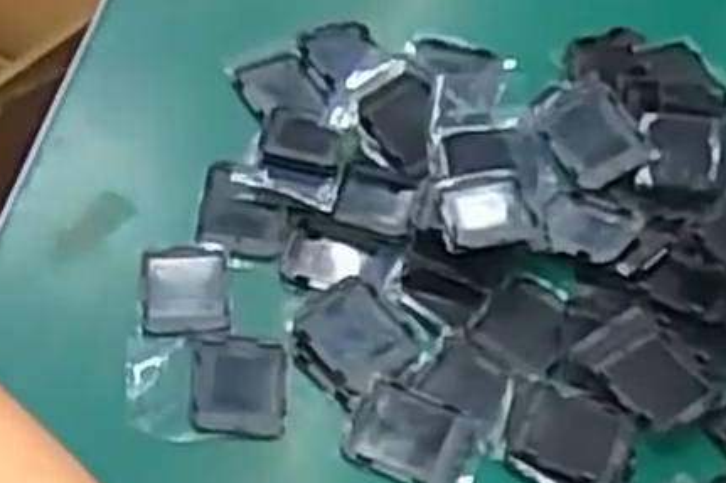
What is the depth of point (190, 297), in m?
0.427
